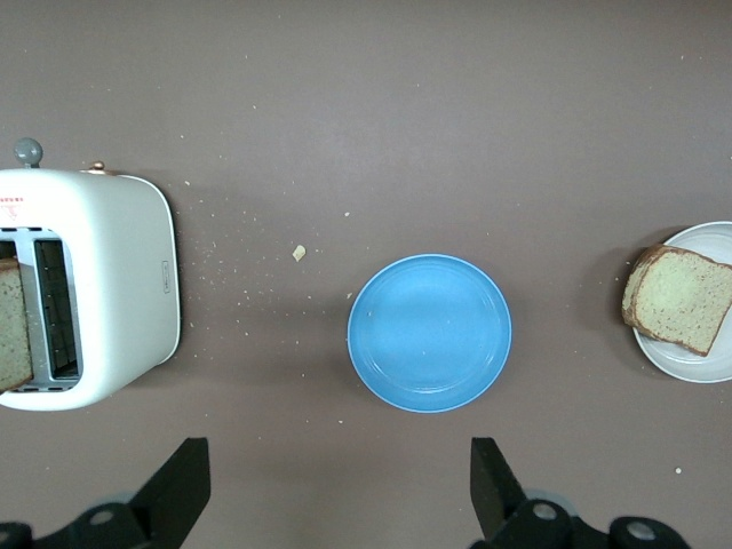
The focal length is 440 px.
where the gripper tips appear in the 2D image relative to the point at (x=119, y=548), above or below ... Above.
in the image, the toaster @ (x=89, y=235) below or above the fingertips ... Above.
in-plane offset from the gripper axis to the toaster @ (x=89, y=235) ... 23.6 cm to the left, 8.1 cm up.
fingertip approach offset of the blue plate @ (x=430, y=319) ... 38.7 cm.
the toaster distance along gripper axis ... 22.9 cm.
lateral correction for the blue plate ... Right.
